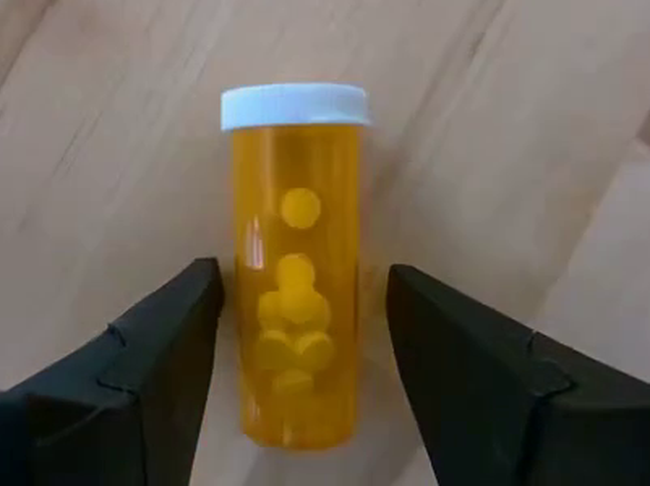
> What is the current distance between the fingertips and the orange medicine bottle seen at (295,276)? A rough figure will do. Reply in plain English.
0.02 meters from the fingertips.
